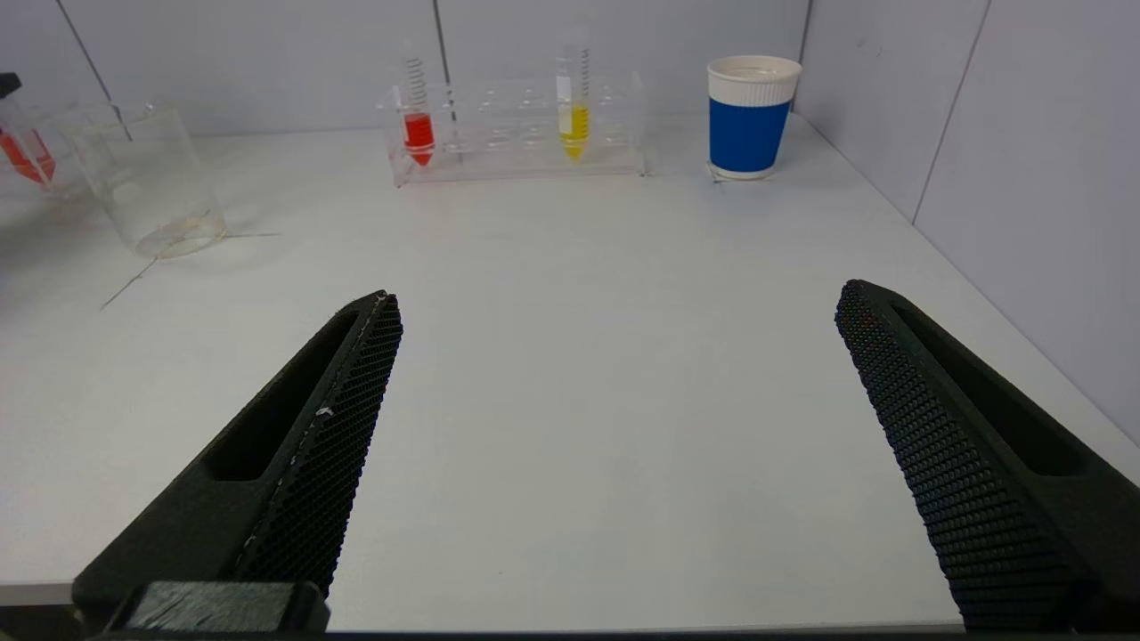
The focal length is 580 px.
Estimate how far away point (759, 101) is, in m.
0.473
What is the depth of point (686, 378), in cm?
31.9
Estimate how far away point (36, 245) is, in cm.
48.3
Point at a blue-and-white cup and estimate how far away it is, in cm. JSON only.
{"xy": [753, 81], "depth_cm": 46.3}
